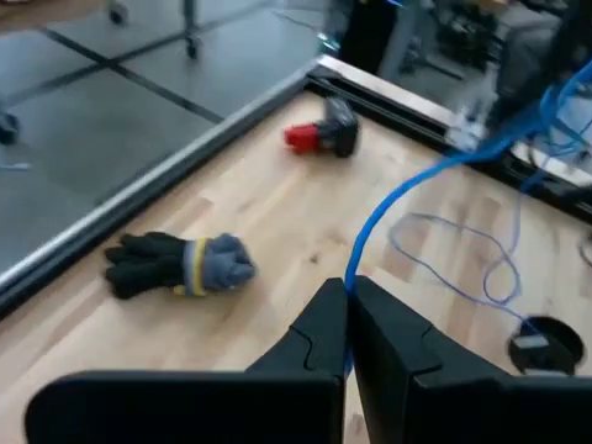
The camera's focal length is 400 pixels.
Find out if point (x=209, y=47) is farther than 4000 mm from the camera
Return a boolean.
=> False
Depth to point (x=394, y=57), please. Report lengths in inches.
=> I'd say 87.7 in.
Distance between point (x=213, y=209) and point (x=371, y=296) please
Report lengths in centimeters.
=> Straight line: 44.2 cm.
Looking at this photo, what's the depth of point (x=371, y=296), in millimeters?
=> Close to 90 mm.
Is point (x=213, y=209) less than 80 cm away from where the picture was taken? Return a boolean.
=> True
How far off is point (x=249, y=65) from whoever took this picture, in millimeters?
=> 2461 mm, roughly.
